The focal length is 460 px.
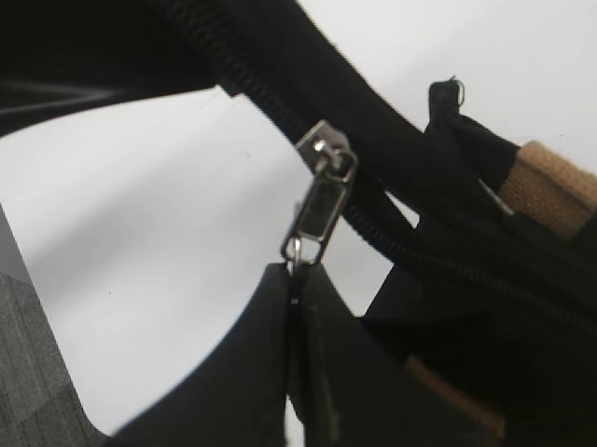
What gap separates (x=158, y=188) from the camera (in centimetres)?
38.5

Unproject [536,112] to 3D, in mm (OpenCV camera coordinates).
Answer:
(163, -65, 318)

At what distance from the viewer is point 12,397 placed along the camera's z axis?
111.0 centimetres

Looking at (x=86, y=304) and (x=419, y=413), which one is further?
(x=86, y=304)

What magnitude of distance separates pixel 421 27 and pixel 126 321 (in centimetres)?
32.7

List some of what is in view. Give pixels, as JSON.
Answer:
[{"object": "black zip track", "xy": [410, 246]}]

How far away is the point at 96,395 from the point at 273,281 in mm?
284

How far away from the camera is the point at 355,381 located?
7.0cm

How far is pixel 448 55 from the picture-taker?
1.173ft

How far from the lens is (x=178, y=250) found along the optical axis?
1.164 feet

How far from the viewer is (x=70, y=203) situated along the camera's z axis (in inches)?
16.00

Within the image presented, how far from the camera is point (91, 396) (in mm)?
326

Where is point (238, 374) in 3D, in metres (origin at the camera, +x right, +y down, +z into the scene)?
(-0.010, 0.026, 0.072)

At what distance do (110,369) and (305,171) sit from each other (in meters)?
0.20

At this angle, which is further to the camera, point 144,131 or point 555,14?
point 144,131

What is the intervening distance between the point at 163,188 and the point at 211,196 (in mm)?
46

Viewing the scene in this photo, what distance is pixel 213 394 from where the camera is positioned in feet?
0.22

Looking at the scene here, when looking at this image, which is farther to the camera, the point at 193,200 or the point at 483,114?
the point at 193,200
